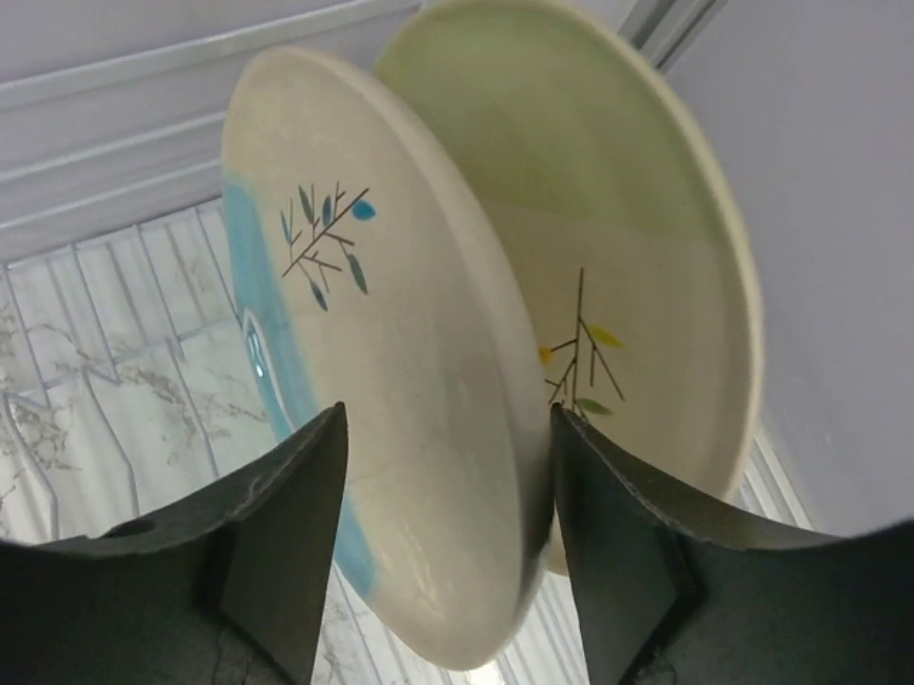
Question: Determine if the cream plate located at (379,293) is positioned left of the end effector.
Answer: Yes.

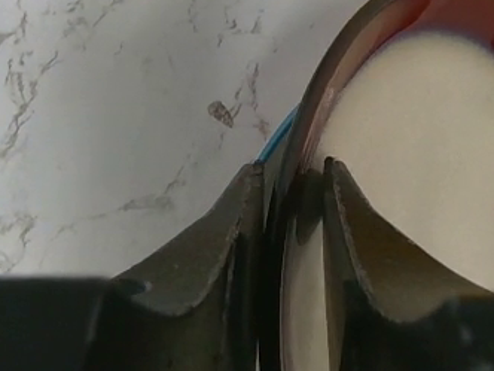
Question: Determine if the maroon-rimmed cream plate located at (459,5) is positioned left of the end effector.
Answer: No.

